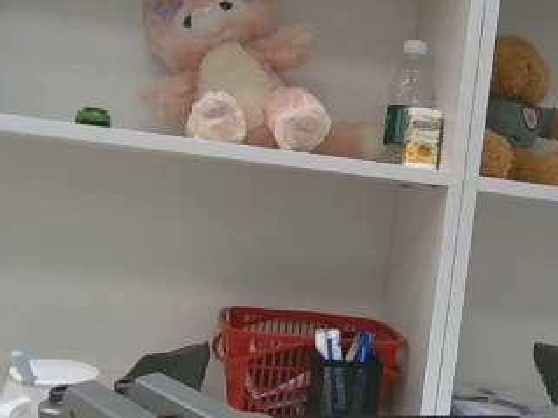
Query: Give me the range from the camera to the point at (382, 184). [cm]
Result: 105
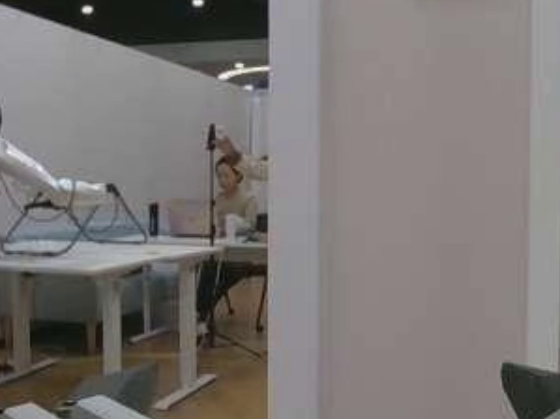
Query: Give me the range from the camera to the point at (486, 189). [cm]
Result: 66
